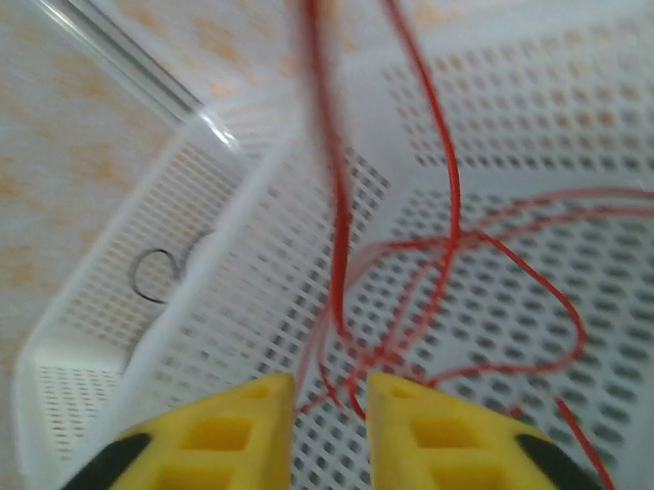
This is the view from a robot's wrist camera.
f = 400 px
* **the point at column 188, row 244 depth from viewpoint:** 19.1 in
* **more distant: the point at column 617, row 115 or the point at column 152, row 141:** the point at column 152, row 141
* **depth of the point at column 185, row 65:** 17.2 in
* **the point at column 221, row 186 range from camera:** 19.7 in
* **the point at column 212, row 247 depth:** 10.1 in
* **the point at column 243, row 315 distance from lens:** 10.4 in
